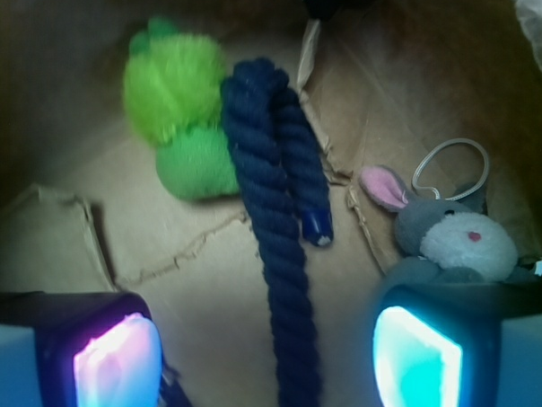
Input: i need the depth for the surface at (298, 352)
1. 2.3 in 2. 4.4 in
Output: 2
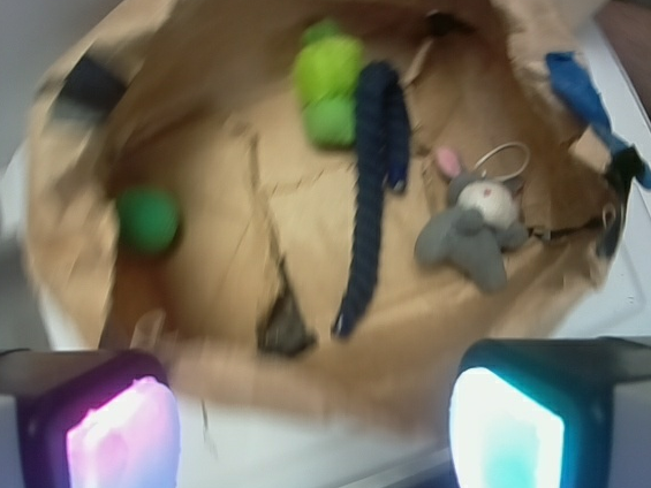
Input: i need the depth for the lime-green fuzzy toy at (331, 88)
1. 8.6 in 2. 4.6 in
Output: 1
